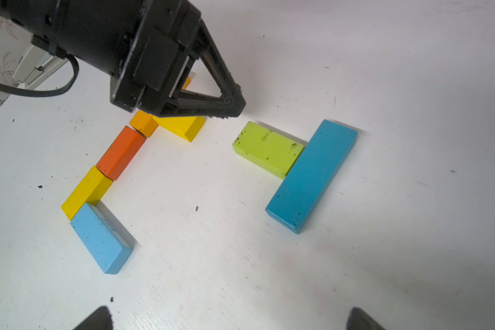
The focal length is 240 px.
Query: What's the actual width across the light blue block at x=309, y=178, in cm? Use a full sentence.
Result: The width of the light blue block at x=309, y=178 is 3.0 cm.
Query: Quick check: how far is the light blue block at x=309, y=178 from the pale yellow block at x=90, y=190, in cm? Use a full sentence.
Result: The 3D distance between the light blue block at x=309, y=178 and the pale yellow block at x=90, y=190 comes to 24.2 cm.
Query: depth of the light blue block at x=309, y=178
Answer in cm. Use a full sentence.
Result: From the look of it, the light blue block at x=309, y=178 is 18.7 cm from the camera.
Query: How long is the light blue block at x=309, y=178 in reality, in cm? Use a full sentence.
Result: At its longest, the light blue block at x=309, y=178 measures roughly 9.0 cm.
